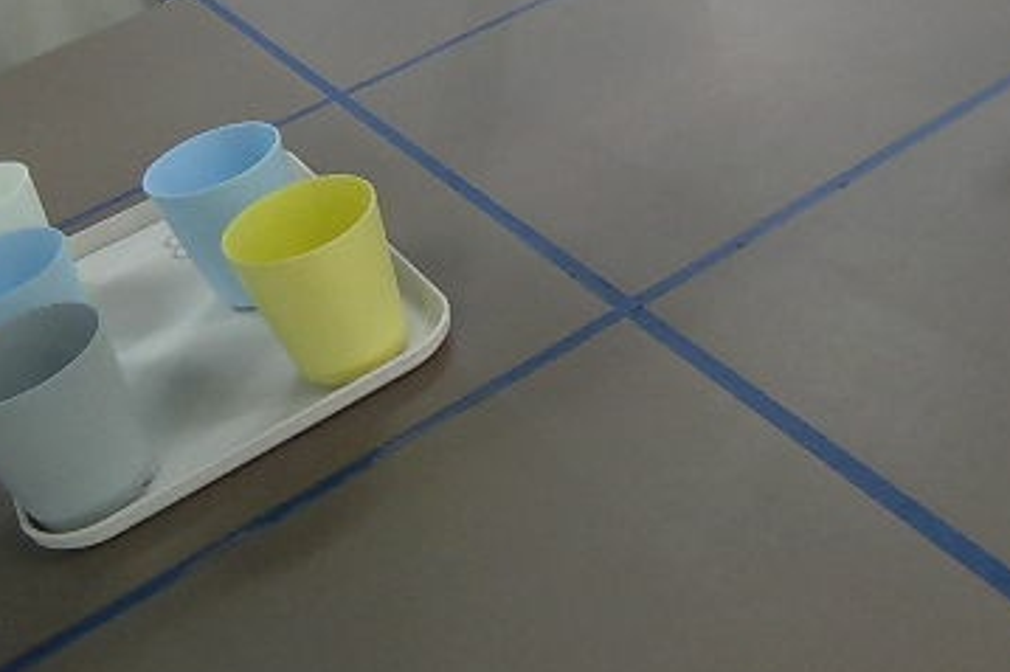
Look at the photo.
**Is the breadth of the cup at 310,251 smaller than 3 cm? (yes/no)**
No.

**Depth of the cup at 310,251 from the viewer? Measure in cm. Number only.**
59.3

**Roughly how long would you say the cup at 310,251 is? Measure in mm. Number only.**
101

